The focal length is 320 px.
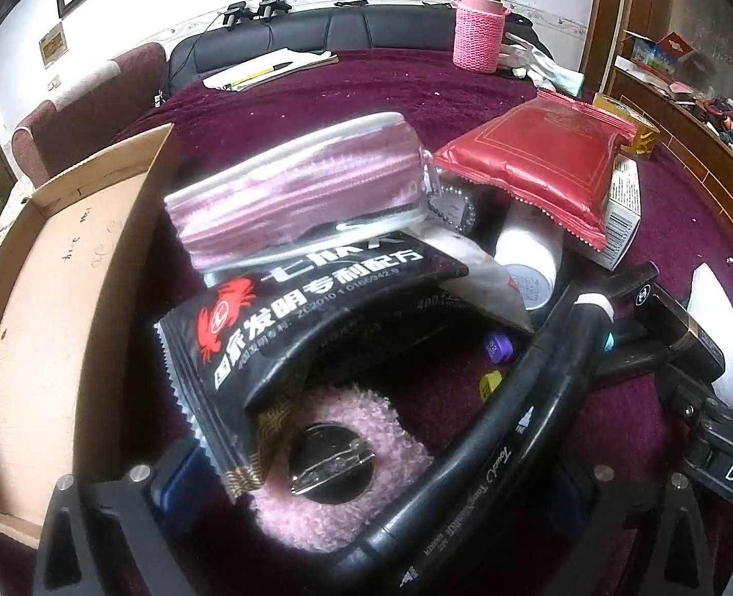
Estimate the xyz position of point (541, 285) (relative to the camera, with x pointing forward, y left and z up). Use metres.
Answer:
(0.120, -0.075, 0.006)

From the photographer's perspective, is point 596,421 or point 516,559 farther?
point 596,421

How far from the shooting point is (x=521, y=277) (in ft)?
0.401

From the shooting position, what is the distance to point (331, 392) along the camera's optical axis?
8.6 cm

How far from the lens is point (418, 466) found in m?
0.079

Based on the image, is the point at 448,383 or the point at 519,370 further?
the point at 448,383

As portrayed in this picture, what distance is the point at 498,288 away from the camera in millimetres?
107

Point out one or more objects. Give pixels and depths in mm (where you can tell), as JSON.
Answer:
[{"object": "red packet", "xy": [537, 157], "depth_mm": 117}, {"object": "pink fluffy hair clip", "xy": [343, 475], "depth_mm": 75}, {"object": "black snack packet", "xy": [291, 321], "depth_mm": 77}, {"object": "open cardboard box", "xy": [40, 296]}, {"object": "pink-striped pouch", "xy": [296, 184], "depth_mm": 95}]

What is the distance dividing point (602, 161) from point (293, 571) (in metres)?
0.229

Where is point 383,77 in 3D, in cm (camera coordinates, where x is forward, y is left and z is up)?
(36.9, -2.3, 31.7)

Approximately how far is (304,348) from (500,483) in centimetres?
6.1

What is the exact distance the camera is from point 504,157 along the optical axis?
117 millimetres

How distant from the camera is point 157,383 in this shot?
12.1 cm

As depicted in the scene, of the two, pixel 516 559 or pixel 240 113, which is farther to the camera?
pixel 240 113

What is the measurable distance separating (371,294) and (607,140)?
0.187m

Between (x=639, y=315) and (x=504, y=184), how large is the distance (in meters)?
0.101

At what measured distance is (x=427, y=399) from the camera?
117 mm

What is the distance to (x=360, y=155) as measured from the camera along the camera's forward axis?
0.094 metres
